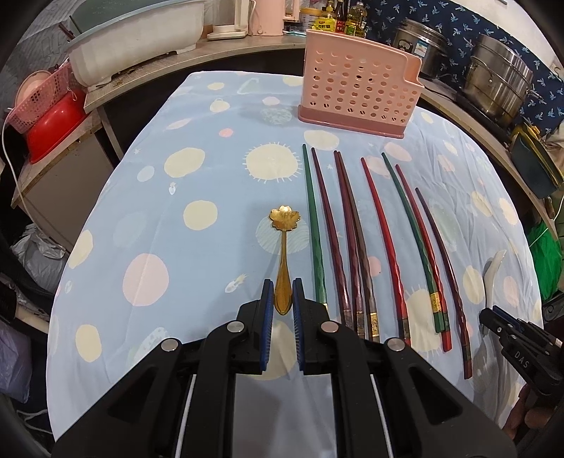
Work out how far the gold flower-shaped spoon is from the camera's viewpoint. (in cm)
~17.8 cm.
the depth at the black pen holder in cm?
Not found.
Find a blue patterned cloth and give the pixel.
158,183
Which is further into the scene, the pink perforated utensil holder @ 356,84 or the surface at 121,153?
The surface at 121,153.
